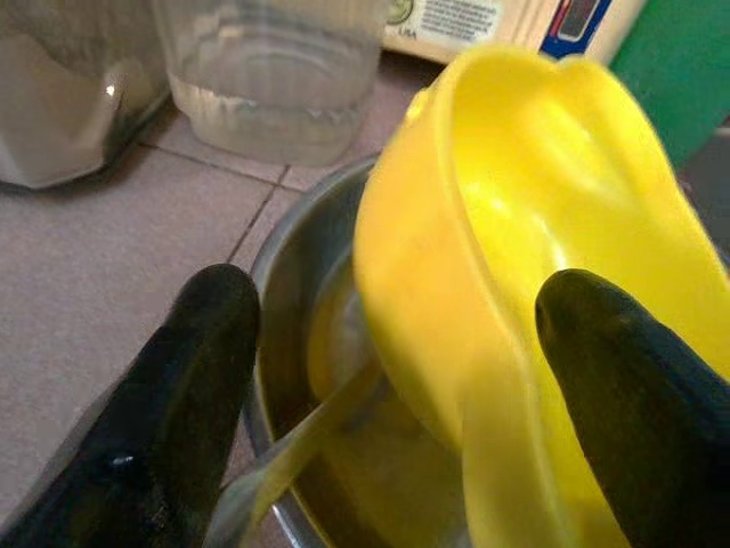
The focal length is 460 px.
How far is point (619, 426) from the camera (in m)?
0.073
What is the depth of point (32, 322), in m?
0.142
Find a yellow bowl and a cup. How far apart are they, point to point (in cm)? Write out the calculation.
Yellow bowl: pixel (522, 170), depth ≈ 15.3 cm
Cup: pixel (272, 77), depth ≈ 19.1 cm
Gap in the image plane ≈ 10.4 cm
Depth gap = 19.1 - 15.3 = 3.8 cm
Total distance = sqrt(gap in the image plane^2 + depth gap^2) = sqrt(10.4^2 + 3.8^2) = 11.1 cm
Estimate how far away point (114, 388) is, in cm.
6.2
